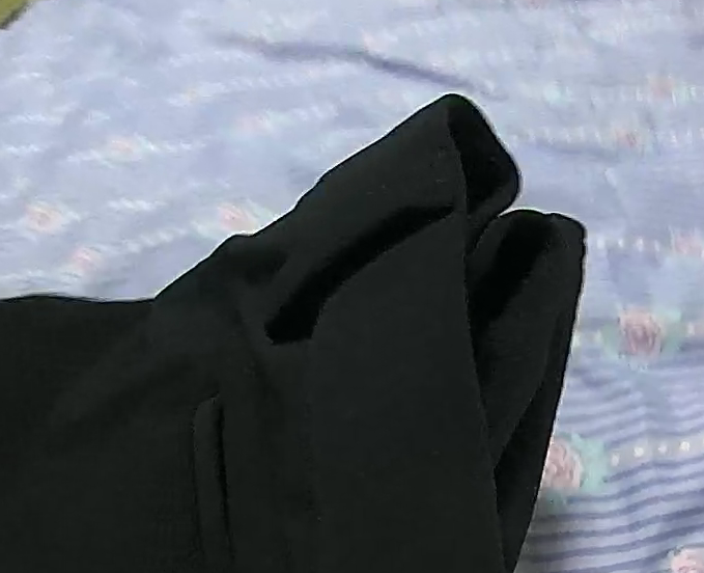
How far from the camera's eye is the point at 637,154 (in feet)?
1.035

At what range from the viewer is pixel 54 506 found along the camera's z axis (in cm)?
17.9

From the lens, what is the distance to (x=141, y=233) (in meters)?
0.334

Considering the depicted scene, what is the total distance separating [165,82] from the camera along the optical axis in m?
0.449

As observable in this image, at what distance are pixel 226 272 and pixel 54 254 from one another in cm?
20.2

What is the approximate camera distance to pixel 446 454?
0.098 m

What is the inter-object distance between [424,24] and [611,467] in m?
0.355

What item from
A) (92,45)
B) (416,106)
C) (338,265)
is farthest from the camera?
(92,45)

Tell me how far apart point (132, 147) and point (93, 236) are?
8.2 cm

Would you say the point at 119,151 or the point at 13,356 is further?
the point at 119,151

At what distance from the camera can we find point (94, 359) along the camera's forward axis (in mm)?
203

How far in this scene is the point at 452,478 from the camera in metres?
0.095

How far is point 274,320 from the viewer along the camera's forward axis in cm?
16.4

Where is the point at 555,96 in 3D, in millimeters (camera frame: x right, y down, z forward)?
(118, -119, 361)

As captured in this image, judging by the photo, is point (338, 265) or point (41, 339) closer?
point (338, 265)

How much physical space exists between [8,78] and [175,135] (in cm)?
32.8

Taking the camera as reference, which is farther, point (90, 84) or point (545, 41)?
point (90, 84)

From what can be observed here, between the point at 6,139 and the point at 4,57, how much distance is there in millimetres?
257

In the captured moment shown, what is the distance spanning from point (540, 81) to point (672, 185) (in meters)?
0.117

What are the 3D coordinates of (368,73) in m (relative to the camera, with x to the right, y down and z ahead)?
(0.010, -0.140, 0.401)

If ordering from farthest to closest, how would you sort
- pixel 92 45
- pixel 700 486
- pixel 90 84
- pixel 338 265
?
pixel 92 45
pixel 90 84
pixel 700 486
pixel 338 265

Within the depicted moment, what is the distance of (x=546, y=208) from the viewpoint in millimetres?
291

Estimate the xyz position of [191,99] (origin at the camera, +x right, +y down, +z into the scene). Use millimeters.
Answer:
(-109, -133, 422)
